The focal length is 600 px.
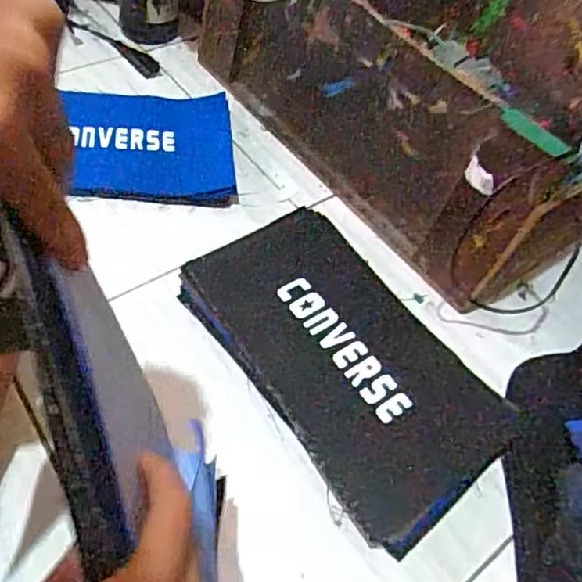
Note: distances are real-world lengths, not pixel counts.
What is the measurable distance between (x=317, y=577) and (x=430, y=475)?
14.2cm

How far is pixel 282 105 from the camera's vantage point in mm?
856

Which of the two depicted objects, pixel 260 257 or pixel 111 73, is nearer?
pixel 260 257

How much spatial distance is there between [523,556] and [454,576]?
73 millimetres

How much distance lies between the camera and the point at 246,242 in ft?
2.298

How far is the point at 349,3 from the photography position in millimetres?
708

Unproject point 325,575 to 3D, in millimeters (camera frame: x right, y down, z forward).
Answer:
(24, 235, 558)

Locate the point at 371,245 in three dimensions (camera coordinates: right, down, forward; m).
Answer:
(0.101, -0.063, 0.795)

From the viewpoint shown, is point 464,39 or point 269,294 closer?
point 269,294

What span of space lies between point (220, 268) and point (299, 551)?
0.287 meters

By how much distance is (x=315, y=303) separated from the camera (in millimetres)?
674

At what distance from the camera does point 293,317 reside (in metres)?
0.664

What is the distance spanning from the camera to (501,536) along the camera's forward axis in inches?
24.17

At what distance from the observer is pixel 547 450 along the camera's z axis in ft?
2.148

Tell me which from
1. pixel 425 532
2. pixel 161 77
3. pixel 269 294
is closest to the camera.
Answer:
pixel 425 532

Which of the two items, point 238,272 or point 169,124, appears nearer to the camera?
point 238,272

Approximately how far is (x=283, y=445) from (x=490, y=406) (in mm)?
215

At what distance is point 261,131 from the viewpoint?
883 millimetres

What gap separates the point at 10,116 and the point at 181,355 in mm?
466

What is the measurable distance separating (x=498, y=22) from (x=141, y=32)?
0.562m

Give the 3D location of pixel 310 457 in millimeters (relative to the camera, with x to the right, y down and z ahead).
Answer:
(14, 153, 605)

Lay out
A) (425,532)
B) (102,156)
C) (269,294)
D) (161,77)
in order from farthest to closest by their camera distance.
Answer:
(161,77) > (102,156) > (269,294) > (425,532)

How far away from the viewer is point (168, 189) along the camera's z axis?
77.4cm
